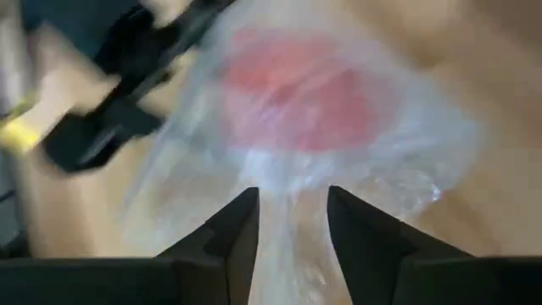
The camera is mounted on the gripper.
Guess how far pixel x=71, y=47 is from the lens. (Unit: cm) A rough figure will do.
17

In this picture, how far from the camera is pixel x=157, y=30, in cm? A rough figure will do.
18

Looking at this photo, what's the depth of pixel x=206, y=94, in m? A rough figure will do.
0.27

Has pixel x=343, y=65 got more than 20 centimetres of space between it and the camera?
yep

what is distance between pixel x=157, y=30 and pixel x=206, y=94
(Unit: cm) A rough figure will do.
9

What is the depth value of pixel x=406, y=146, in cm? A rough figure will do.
21

